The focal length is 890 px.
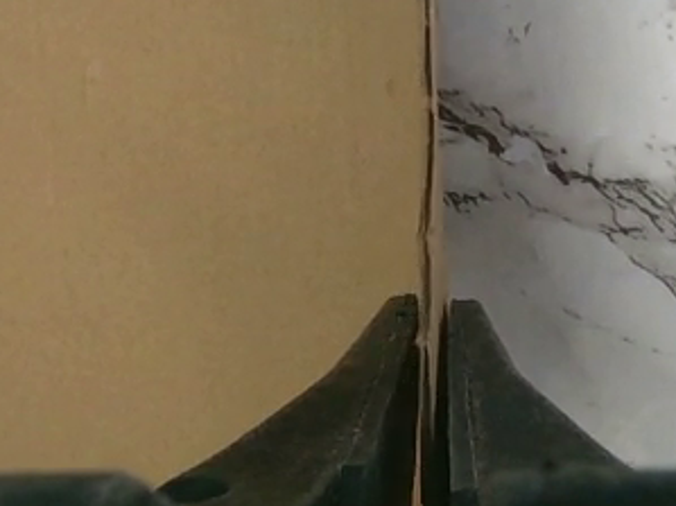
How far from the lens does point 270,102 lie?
17.2 cm

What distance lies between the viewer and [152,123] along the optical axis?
180 mm

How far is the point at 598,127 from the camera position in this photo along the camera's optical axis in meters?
0.170

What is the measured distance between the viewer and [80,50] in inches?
7.18

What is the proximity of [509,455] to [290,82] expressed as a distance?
4.18 inches

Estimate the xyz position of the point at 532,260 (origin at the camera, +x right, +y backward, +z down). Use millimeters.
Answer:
(40, -179, 2)

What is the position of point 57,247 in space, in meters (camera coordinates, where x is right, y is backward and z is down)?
(-0.056, -0.190, -0.001)

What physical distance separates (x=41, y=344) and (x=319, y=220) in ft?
0.216

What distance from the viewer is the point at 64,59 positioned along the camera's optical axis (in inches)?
7.23

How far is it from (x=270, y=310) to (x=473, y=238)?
4.3 centimetres

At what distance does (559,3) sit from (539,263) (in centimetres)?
5.2

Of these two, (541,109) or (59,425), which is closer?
(541,109)

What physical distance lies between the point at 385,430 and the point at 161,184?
0.102m

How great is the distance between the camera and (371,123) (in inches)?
6.63

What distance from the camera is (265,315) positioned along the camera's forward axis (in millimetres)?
180

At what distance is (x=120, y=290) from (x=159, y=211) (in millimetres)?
19

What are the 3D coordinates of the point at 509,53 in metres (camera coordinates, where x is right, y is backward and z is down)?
(0.034, -0.172, -0.040)

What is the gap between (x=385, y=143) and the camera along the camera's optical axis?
0.169 metres

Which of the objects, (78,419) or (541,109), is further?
(78,419)

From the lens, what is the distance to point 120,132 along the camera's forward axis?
182 millimetres

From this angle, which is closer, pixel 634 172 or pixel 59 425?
pixel 634 172
